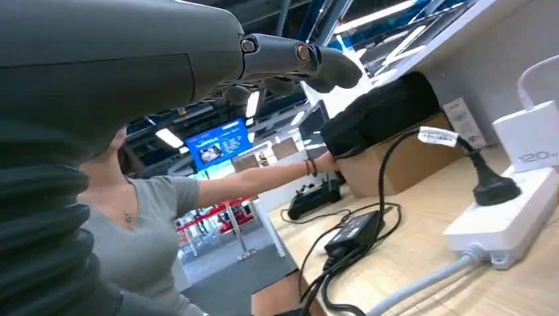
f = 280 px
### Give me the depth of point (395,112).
Roughly 632 mm

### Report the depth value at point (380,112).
Roughly 625 mm

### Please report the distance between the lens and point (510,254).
Roughly 219 mm

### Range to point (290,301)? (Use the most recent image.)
Roughly 672 mm

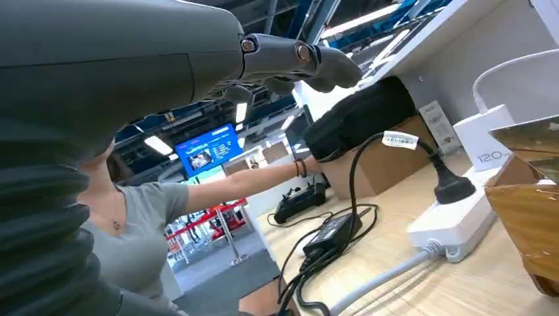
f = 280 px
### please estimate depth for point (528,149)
Roughly 124 mm

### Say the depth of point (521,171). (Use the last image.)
Roughly 170 mm

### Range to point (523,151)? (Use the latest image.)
Roughly 127 mm

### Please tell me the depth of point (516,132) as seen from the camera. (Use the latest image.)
Roughly 119 mm

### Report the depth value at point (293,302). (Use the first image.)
Roughly 664 mm

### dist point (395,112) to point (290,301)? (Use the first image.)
Roughly 506 mm

